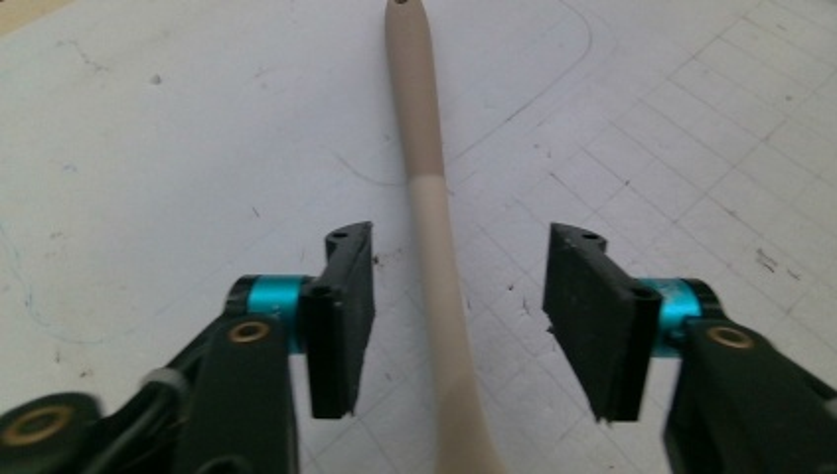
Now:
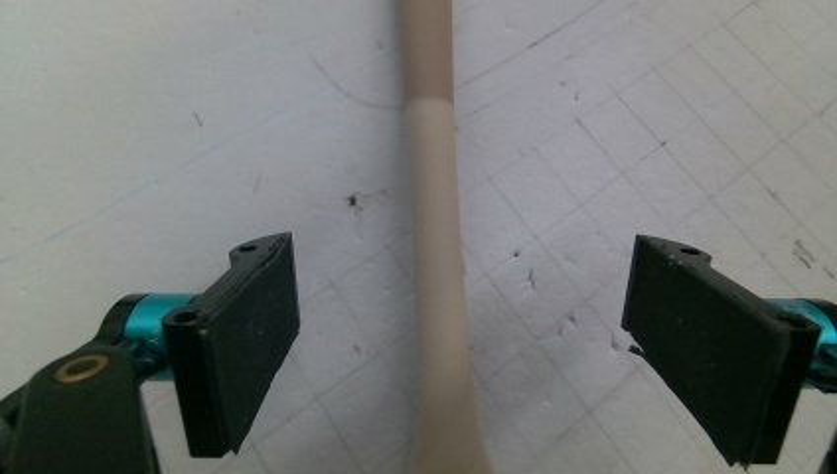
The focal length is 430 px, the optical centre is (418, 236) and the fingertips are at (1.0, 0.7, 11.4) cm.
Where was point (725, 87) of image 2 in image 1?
[676, 129]
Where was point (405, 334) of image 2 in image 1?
[425, 361]
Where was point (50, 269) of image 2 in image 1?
[159, 335]
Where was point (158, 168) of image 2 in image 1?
[230, 252]
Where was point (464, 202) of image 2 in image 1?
[464, 251]
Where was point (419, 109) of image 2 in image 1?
[418, 184]
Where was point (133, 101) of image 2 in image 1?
[208, 205]
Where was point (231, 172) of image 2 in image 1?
[283, 249]
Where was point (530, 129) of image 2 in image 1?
[512, 186]
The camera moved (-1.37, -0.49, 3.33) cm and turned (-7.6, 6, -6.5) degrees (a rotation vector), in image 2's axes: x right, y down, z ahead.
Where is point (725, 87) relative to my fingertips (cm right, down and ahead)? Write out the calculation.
Same point in image 1: (676, 129)
Lens distortion: small
Without the rotation = (676, 129) rotated by (7.6, -6, 6.5) degrees = (640, 102)
Shift in x = 640 − 725 = -85 px
Pixels from centre = 640 − 418 = 222 px
Depth = (focal length × move right − pixels from centre × move ahead) / shift = (430 × (-1.37) − 222 × 3.33) / (-85) = (-589.1 − 739.26) / (-85) = -1328.36 / (-85) = 15.6 cm
Right of the camera ≈ 11.3 cm
Down from the camera ≈ -5.5 cm
Offset = (right, down, depth) − fingertips = (11.3, -5.5, 15.6) − (1.0, 0.7, 11.4) = (10.3, -6.2, 4.2) cm
Is that point where the fingertips would close? no
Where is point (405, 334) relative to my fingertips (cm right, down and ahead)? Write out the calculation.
Same point in image 1: (425, 361)
Lens distortion: small
Without the rotation = (425, 361) rotated by (7.6, -6, 6.5) degrees = (370, 299)
Shift in x = 370 − 405 = -35 px
Pixels from centre = 370 − 418 = -48 px
Depth = (focal length × move right − pixels from centre × move ahead) / shift = (430 × (-1.37) − (-48) × 3.33) / (-35) = (-589.1 − (-159.84)) / (-35) = -429.26 / (-35) = 12.3 cm
Right of the camera = (x − centre x) × depth / focal length = (405 − 418) × 12.3 / 430 = -0.4 cm
Down from the camera = (y − centre y) × depth / focal length = (334 − 236) × 12.3 / 430 = 2.8 cm
Offset = (right, down, depth) − fingertips = (-0.4, 2.8, 12.3) − (1.0, 0.7, 11.4) = (-1.4, 2.1, 0.9) cm
Is that point where the fingertips would close? no
